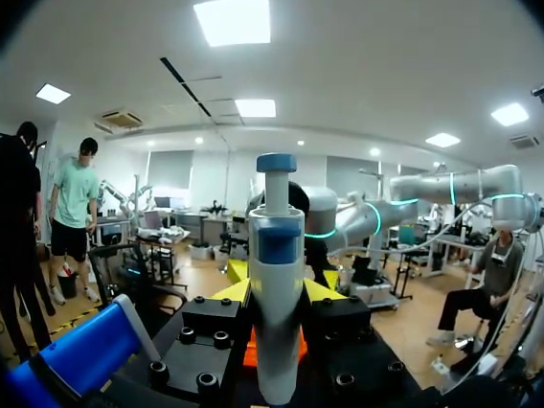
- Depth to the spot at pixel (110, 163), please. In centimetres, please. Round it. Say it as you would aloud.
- three hundred ninety-one centimetres
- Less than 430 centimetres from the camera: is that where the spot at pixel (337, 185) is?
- no
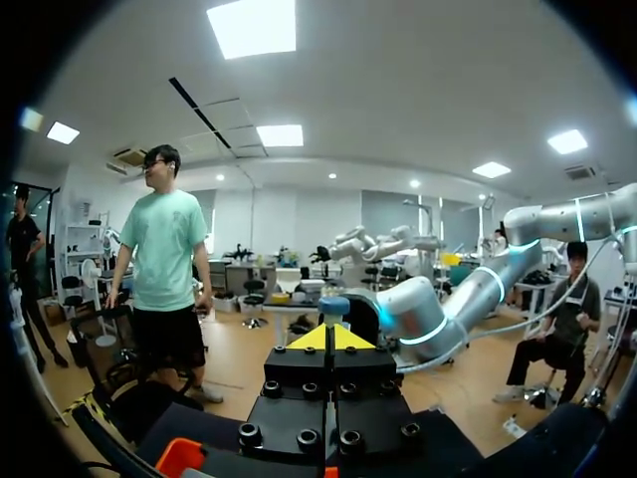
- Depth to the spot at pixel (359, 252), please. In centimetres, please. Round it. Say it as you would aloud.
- one hundred forty-five centimetres
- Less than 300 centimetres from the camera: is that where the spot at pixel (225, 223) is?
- no
